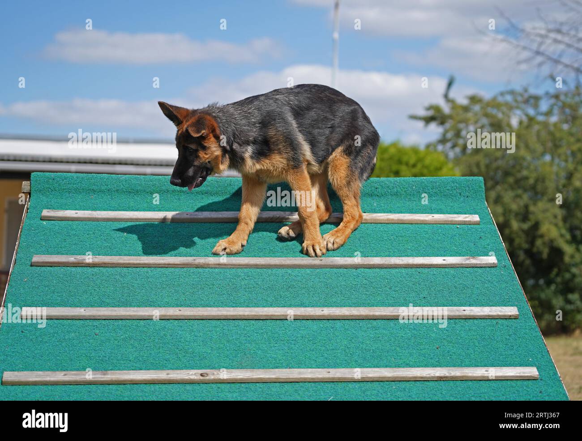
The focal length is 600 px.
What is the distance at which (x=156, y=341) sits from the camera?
4.61m

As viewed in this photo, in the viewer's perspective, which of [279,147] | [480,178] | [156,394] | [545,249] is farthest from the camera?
[545,249]

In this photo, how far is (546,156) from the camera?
45.6ft

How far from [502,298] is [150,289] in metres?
3.06

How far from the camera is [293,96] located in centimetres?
578

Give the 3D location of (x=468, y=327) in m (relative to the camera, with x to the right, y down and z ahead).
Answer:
(1.47, 0.88, 4.93)

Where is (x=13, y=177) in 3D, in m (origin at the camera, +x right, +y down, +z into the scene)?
(-6.49, -1.00, 13.96)

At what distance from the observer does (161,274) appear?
5254 mm

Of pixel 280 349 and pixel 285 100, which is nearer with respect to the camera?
pixel 280 349

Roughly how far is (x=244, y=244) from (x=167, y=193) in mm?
1266

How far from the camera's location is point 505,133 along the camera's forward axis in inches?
574

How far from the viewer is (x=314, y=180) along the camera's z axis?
20.0 feet

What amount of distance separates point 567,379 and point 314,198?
537cm

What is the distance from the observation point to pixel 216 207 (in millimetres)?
6281

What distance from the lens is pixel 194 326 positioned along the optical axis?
477 centimetres

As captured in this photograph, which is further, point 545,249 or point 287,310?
point 545,249

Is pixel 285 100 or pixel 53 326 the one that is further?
pixel 285 100

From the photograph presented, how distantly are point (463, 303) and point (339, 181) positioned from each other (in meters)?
1.62

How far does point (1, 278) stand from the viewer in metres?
14.8

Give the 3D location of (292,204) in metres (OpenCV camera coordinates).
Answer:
(0.01, -0.17, 6.41)

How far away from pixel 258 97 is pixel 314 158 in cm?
80

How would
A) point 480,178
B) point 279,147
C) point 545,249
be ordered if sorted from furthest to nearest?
1. point 545,249
2. point 480,178
3. point 279,147
